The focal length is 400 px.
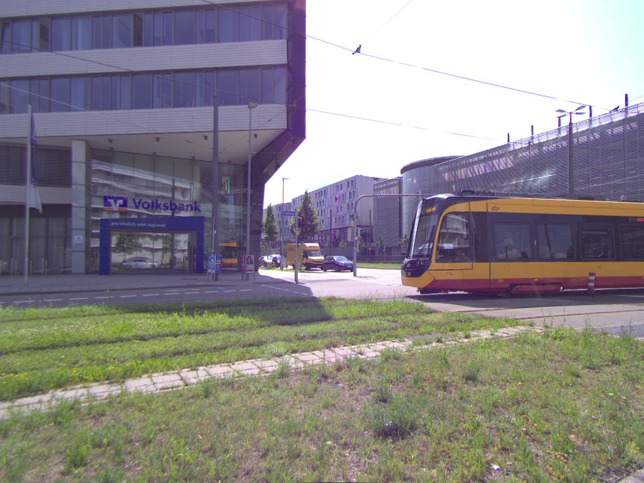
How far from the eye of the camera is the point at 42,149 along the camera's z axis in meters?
27.3

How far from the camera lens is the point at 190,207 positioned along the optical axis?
3052cm

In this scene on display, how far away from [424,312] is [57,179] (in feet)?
91.9

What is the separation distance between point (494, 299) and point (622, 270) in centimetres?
632

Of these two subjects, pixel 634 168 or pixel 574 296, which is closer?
pixel 574 296

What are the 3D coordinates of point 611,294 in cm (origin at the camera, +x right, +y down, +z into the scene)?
(937, 166, 1241)

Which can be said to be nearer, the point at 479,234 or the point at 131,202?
the point at 479,234

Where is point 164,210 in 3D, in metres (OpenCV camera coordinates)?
(-13.15, -2.49, 33.84)

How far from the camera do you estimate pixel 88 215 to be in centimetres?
2781

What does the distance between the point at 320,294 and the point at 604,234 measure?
13.2m

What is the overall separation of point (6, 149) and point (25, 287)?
17677mm

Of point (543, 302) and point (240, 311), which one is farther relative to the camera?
point (543, 302)

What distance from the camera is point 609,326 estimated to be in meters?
7.18

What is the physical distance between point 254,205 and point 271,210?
1336 centimetres

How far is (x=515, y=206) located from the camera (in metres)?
13.1

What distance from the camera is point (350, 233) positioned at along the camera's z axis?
86.6 feet

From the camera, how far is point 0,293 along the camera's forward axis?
534 inches

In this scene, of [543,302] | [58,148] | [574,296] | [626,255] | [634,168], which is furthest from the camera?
[634,168]

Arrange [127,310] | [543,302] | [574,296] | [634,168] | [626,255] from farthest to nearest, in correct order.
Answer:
[634,168]
[626,255]
[574,296]
[543,302]
[127,310]

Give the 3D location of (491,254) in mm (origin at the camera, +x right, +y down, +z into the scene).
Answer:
(5633, 407, 12886)

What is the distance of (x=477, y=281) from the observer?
12.7 metres

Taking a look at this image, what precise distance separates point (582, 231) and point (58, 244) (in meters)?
31.3

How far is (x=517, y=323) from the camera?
24.7ft
